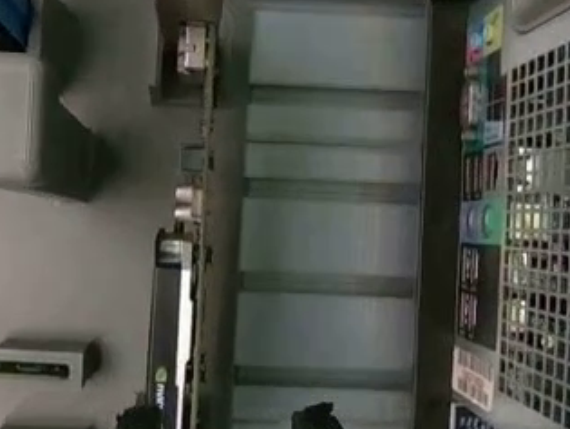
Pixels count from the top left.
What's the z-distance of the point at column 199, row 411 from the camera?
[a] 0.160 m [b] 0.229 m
[b] 0.229 m
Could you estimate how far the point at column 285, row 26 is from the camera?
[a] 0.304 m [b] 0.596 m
[a] 0.304 m
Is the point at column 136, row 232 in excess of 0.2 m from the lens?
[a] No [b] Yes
[b] Yes
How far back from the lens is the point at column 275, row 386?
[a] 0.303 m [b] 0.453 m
[a] 0.303 m
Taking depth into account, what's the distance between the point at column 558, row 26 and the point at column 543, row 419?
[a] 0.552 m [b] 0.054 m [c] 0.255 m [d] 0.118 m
[d] 0.118 m
